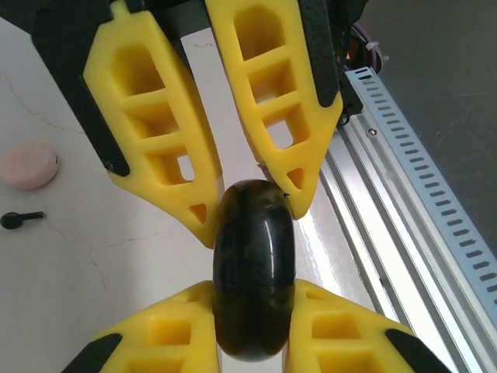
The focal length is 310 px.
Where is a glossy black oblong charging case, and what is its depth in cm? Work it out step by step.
Location: (254, 248)
Edge pixels: (213, 270), (294, 270)
Span in the image = 294 - 213 = 81 px
Actual span: about 1.9 cm
Depth = focal length * actual span / span in the image = 310 * 1.9 / 81 = 7.3 cm
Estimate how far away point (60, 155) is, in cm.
31.1
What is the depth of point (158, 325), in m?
0.07
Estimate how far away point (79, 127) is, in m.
0.33
